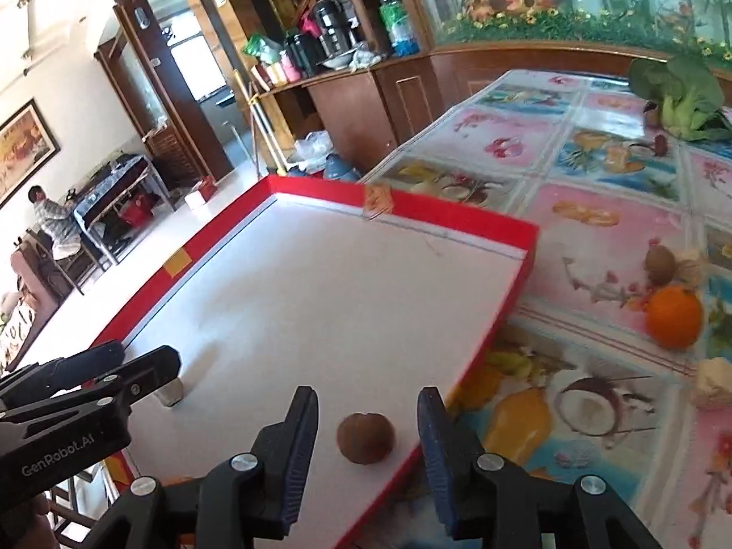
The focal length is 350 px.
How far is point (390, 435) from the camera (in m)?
0.142
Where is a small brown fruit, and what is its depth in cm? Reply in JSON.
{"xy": [659, 266], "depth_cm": 14.9}
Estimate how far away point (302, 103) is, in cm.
183.3
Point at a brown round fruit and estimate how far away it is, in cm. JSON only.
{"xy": [366, 437], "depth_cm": 13.7}
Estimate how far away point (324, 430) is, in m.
0.164
